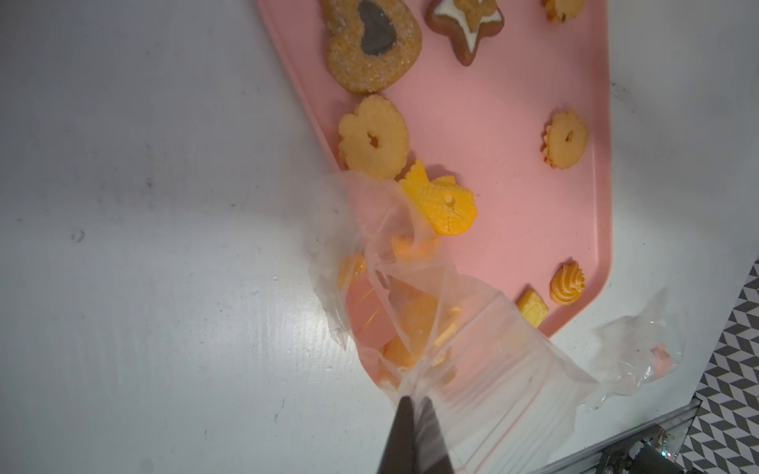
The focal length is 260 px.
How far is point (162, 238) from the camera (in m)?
0.129
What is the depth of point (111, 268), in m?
0.124
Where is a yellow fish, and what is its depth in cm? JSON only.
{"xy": [447, 209], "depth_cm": 16.7}
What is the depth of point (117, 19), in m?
0.107
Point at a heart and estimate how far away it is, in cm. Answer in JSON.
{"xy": [370, 44], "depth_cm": 13.8}
